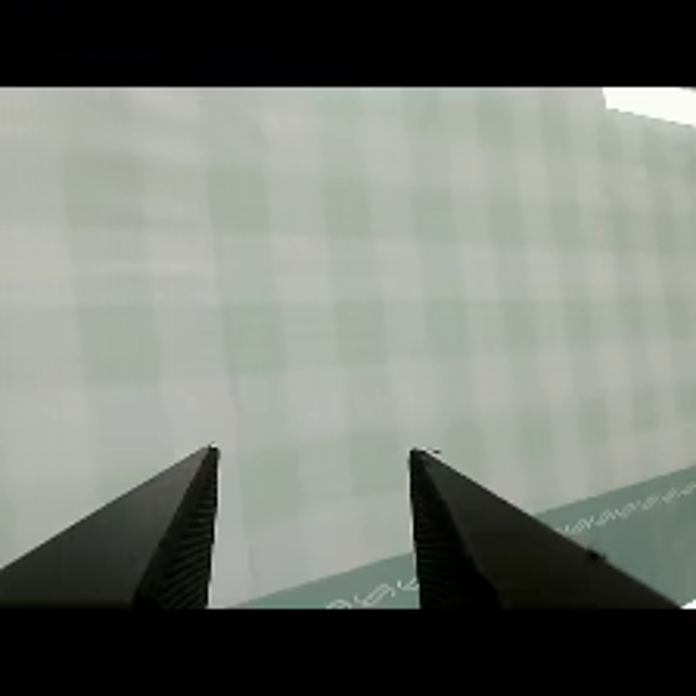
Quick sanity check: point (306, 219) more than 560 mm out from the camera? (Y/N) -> N
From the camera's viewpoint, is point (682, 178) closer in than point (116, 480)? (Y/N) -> N
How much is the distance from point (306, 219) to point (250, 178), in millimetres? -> Approximately 42 mm
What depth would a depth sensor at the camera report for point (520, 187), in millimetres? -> Approximately 557 mm
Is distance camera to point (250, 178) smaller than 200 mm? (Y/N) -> N
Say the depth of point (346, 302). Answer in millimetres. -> Approximately 447 mm
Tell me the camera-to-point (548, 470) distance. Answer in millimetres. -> Approximately 548 mm
